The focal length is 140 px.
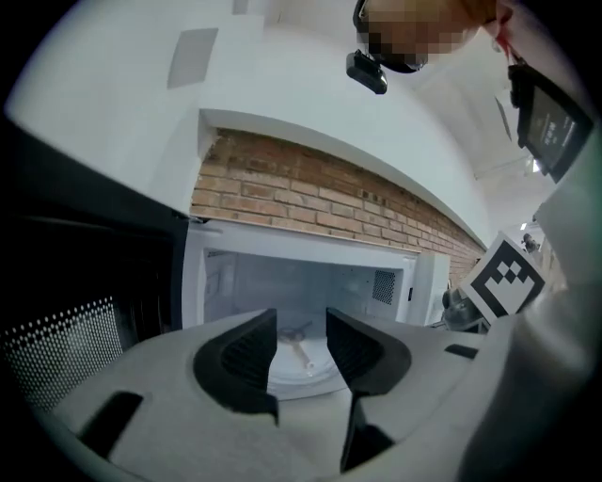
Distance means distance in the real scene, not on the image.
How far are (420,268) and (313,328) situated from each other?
0.271 meters

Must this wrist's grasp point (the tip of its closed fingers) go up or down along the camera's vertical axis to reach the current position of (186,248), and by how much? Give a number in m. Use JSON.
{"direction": "up", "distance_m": 0.045}

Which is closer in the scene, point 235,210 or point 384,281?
point 384,281

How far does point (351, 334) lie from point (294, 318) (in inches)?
12.82

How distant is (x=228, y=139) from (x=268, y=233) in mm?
584

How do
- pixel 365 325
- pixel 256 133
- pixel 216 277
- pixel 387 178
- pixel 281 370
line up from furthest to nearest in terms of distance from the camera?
pixel 387 178
pixel 256 133
pixel 216 277
pixel 281 370
pixel 365 325

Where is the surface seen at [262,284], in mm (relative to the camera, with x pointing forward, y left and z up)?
(397, 112, -132)

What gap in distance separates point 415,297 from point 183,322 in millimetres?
329

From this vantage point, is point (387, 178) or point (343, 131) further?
point (387, 178)

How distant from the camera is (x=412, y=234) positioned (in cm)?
75.8

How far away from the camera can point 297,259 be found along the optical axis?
0.494ft

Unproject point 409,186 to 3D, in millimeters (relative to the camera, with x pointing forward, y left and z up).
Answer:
(661, -611, 299)

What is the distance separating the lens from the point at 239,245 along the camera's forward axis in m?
0.134

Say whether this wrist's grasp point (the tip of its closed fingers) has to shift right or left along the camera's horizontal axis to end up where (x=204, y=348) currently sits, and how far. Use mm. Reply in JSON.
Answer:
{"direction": "left", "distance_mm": 53}

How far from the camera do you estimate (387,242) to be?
677mm

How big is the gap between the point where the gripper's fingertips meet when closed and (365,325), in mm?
47

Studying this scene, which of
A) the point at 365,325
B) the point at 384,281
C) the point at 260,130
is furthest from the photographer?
the point at 260,130

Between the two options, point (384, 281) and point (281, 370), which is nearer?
point (281, 370)

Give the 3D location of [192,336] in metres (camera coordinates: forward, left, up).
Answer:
(0.056, 0.058, -0.052)

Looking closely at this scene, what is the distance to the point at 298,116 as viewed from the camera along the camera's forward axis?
0.406 meters

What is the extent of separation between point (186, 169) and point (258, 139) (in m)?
0.309

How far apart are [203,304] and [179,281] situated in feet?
0.146

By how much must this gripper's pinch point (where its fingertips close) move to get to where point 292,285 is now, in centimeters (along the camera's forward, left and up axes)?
(31.3, 3.6, -8.8)

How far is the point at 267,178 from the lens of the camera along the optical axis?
0.514 m

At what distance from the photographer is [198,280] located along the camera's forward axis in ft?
0.401

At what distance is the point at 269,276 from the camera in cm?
40.6

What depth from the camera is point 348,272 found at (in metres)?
0.348
